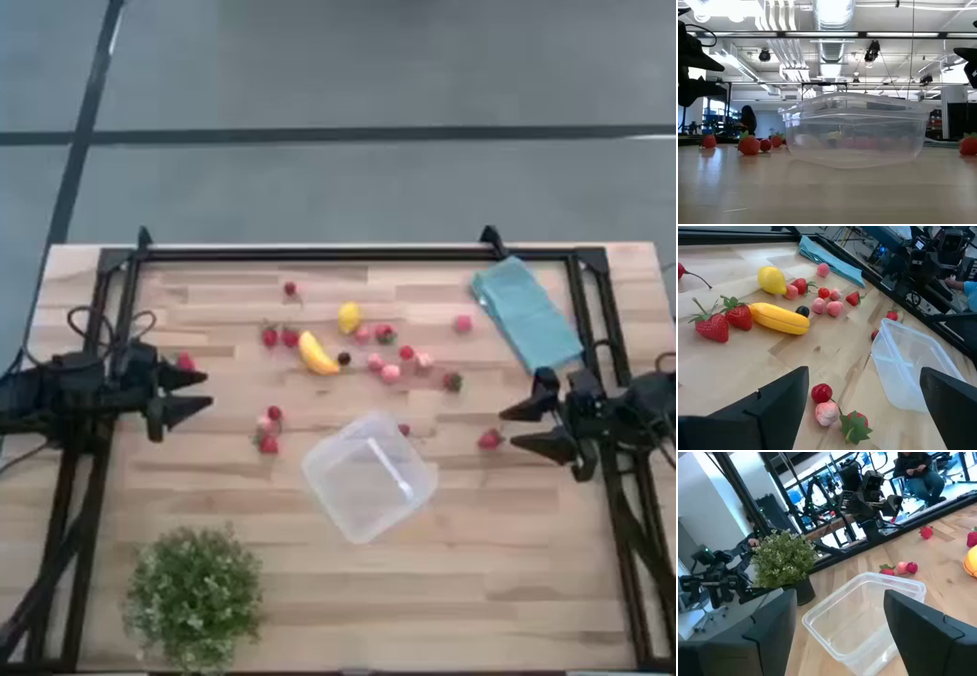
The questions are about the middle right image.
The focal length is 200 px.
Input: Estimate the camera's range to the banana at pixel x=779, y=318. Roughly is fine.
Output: 34 cm
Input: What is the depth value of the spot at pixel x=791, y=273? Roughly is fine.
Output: 59 cm
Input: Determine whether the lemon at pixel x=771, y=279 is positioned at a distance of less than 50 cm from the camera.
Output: Yep
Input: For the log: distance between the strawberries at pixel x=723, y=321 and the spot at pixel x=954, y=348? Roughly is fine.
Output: 101 cm
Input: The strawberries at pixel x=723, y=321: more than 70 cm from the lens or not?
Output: Nope
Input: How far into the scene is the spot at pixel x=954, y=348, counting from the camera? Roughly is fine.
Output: 94 cm
